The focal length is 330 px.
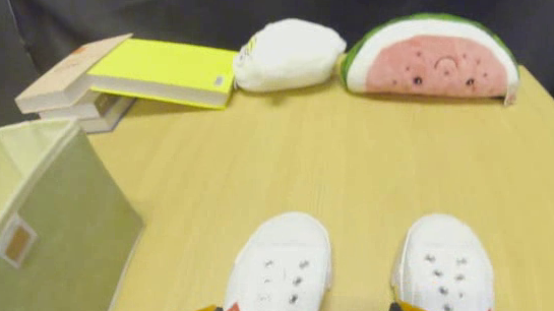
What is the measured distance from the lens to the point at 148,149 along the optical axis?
0.484 meters

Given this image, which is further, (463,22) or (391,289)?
(463,22)

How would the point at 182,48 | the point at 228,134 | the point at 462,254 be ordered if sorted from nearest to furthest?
the point at 462,254 → the point at 228,134 → the point at 182,48

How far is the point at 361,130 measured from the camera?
0.434 metres

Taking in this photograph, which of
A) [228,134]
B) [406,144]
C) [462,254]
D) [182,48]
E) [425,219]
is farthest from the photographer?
[182,48]

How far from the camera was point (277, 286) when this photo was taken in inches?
8.58

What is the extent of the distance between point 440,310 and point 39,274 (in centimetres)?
32.0

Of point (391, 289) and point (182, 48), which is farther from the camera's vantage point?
point (182, 48)

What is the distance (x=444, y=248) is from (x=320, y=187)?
163mm

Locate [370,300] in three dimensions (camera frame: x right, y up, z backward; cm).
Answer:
(7.5, -13.6, -23.7)

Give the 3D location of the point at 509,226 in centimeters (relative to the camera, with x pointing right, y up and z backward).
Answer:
(23.2, -7.8, -26.1)

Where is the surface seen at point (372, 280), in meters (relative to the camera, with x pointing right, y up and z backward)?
(0.080, -0.121, -0.252)

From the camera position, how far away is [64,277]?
0.231 m

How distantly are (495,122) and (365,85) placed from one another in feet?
0.695

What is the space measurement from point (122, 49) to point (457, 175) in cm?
64.8

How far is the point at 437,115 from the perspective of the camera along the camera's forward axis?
0.435 m

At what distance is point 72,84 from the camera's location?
1.582 feet

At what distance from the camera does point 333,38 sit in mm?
524

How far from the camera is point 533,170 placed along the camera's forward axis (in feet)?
1.027

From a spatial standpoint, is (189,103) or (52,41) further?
(52,41)

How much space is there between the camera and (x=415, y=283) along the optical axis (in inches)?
8.18

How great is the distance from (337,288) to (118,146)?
43.6 centimetres

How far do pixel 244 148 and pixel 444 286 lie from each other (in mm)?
317
